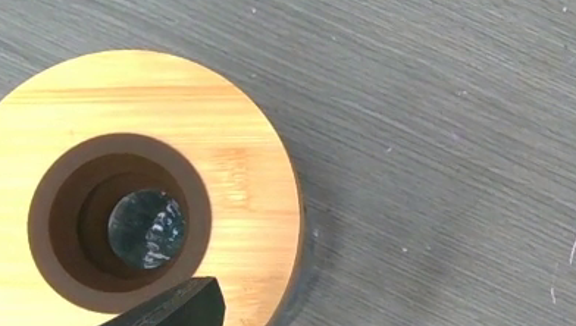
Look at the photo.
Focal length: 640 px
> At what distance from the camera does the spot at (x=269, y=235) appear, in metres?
Approximately 0.216 m
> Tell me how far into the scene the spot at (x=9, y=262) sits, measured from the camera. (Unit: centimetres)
Approximately 22.9 cm
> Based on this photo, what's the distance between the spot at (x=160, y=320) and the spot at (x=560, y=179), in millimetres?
Approximately 245 mm
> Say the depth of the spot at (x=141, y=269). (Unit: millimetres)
Approximately 238 mm
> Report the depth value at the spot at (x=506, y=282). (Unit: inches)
Approximately 11.8 in
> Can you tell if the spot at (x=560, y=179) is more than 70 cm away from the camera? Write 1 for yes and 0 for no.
0
